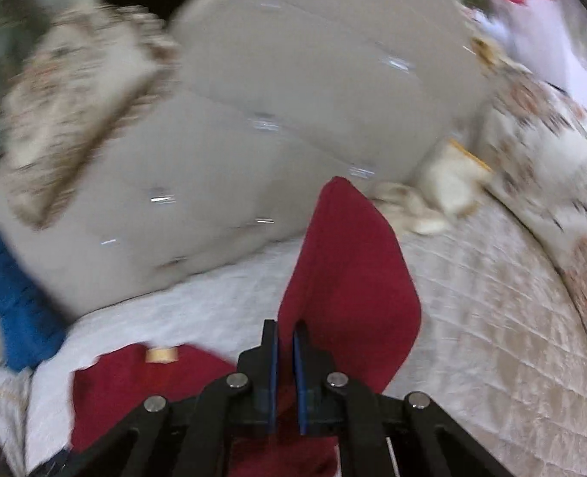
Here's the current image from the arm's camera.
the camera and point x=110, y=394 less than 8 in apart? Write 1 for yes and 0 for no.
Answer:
0
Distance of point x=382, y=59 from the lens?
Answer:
Looks like 22.1 cm.
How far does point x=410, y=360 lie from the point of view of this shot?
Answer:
I'd estimate 18.7 cm.
